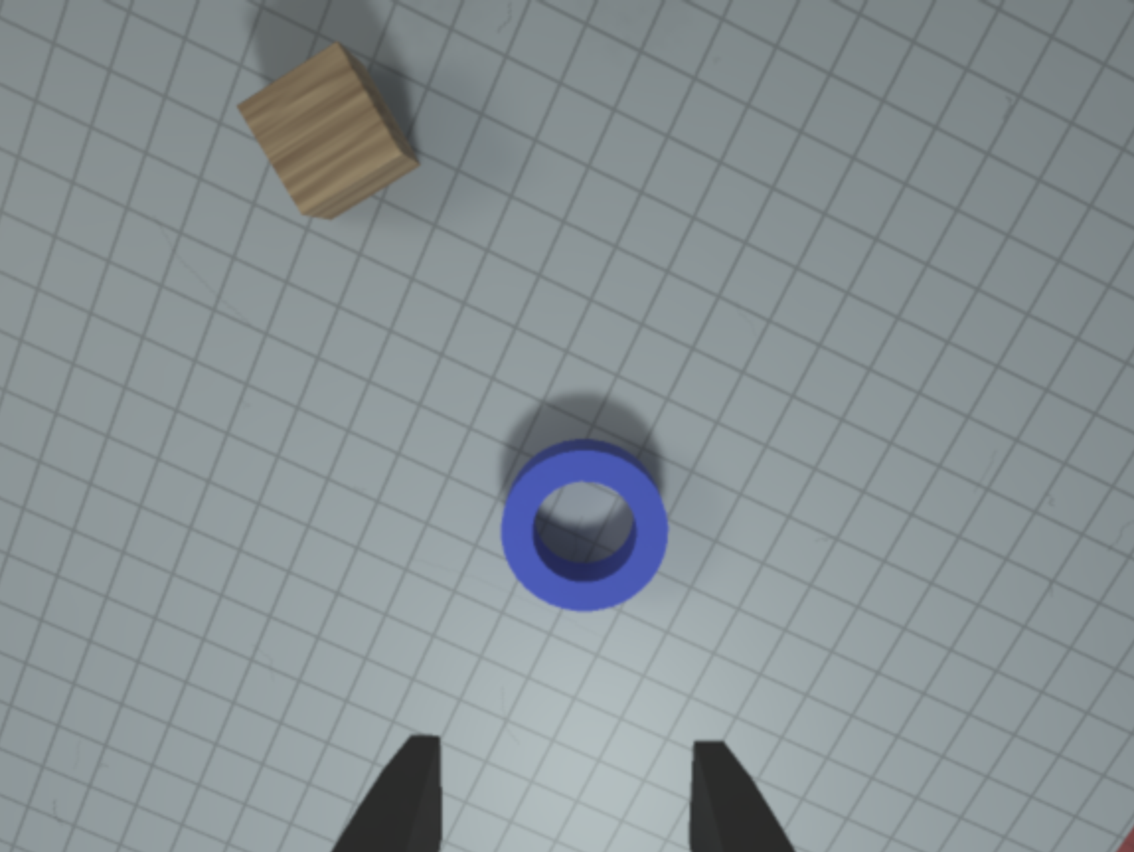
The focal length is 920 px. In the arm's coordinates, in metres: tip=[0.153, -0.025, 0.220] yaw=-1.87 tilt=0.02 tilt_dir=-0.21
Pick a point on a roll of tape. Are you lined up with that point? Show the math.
Roll of tape: at (593, 576)
Where the gripper would land: (570, 505)
Offset right in the picture: about 0.008 m
Offset up in the picture: about -0.019 m
Picture right, in the arm's axes = (cos(yaw), sin(yaw)) = (cos(-1.87), sin(-1.87)) = (-0.295, -0.956)
Picture up, in the arm's axes = (-sin(yaw), cos(yaw)) = (0.956, -0.295)
Move = offset right * picture right + offset up * picture up = 0.008 * (-0.295, -0.956) + (-0.019) * (0.956, -0.295) = (-0.021, -0.002) m
Target = tip + move = (0.153, -0.025) + (-0.021, -0.002) = (0.132, -0.027) m
Length of the move = sqrt((-0.021)^2 + (-0.002)^2) = 0.021 m
Lined up (within 0.02 m)? 0.021 >= 0.02, so no
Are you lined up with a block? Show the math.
Block: at (328, 133)
Where the gripper would land: (570, 505)
Offset right in the picture: about -0.065 m
Offset up in the picture: about 0.110 m
Picture right, in the arm's axes = (cos(yaw), sin(yaw)) = (cos(-1.87), sin(-1.87)) = (-0.295, -0.956)
Picture up, in the arm's axes = (-sin(yaw), cos(yaw)) = (0.956, -0.295)
Move = offset right * picture right + offset up * picture up = -0.065 * (-0.295, -0.956) + 0.110 * (0.956, -0.295) = (0.124, 0.030) m
Target = tip + move = (0.153, -0.025) + (0.124, 0.030) = (0.277, 0.005) m
Length of the move = sqrt(0.124^2 + 0.030^2) = 0.128 m
Lined up (within 0.02 m)? 0.128 >= 0.02, so no
